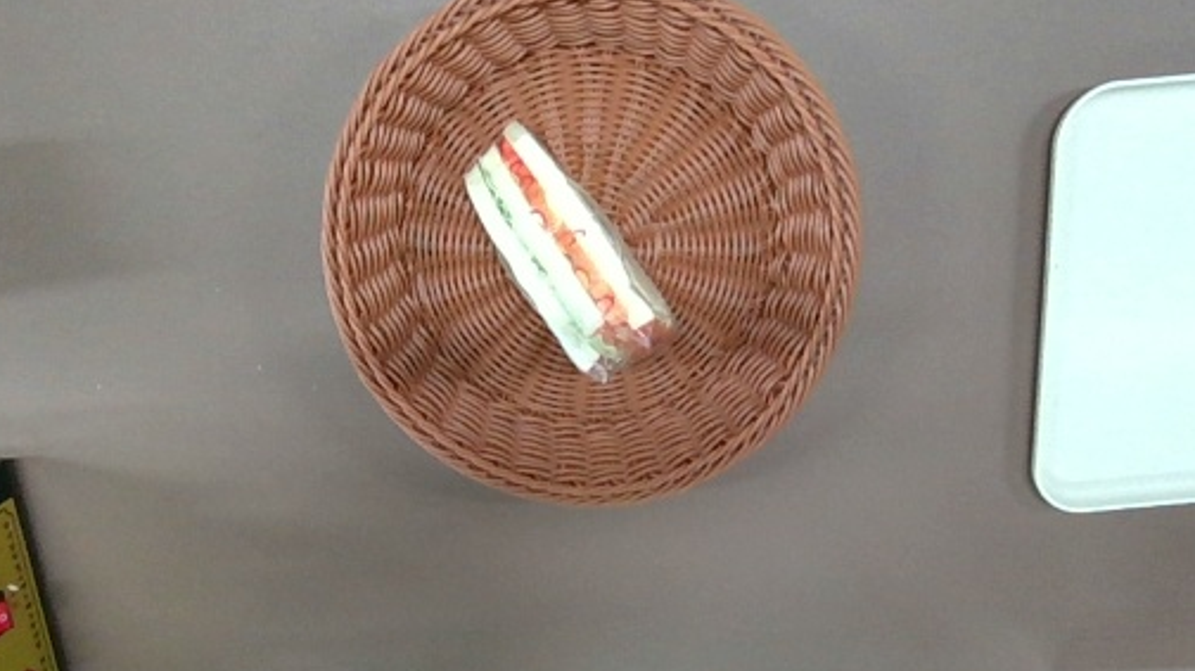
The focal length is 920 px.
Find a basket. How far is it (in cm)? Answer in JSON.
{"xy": [674, 105], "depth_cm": 51.7}
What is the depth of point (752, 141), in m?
0.523
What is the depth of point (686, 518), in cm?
61.0
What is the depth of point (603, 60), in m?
0.511
